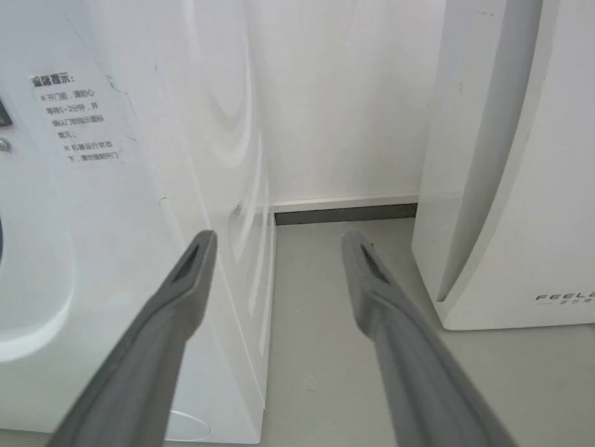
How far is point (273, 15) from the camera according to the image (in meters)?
0.564

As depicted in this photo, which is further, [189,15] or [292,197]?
[292,197]

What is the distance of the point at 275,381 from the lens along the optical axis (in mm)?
519

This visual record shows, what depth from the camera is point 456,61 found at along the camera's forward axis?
1.358 feet

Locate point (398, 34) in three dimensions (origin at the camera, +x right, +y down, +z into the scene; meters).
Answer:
(0.184, -0.344, 0.587)

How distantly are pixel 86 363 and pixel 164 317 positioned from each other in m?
0.314

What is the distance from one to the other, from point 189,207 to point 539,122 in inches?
13.39

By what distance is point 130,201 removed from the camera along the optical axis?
0.609 feet

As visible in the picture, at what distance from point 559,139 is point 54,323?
0.524 metres

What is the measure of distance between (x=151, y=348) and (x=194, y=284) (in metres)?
0.021

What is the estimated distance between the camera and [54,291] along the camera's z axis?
0.873 ft

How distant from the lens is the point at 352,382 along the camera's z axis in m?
0.515

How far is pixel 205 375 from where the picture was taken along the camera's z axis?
1.025ft

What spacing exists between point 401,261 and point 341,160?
0.258m

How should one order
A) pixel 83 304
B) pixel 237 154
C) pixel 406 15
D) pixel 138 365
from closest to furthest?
pixel 138 365
pixel 83 304
pixel 237 154
pixel 406 15

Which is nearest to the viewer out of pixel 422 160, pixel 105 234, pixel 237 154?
pixel 105 234

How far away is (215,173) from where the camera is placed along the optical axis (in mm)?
299

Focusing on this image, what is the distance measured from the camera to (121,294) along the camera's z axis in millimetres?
237

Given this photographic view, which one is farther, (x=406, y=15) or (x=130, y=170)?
(x=406, y=15)

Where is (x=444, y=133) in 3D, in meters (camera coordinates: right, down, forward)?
(0.212, -0.130, 0.474)

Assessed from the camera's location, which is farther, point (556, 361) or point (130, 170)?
point (556, 361)

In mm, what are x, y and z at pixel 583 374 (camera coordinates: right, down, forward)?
(436, 231, 497)

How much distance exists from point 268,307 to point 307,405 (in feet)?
0.550
